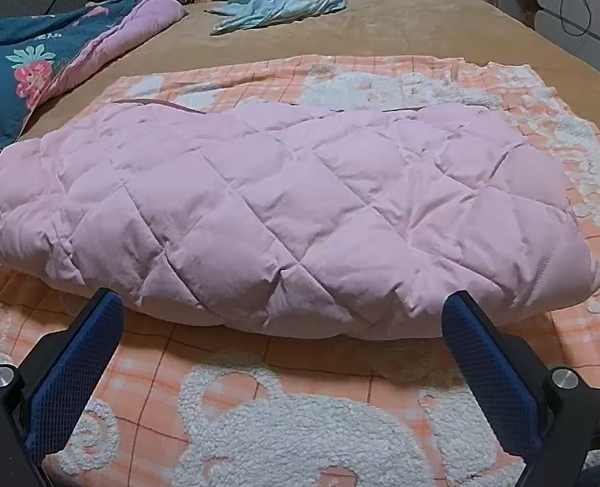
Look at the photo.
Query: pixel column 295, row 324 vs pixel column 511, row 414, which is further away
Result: Pixel column 295, row 324
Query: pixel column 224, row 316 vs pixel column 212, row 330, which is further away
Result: Pixel column 212, row 330
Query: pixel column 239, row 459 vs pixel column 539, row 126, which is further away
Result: Pixel column 539, row 126
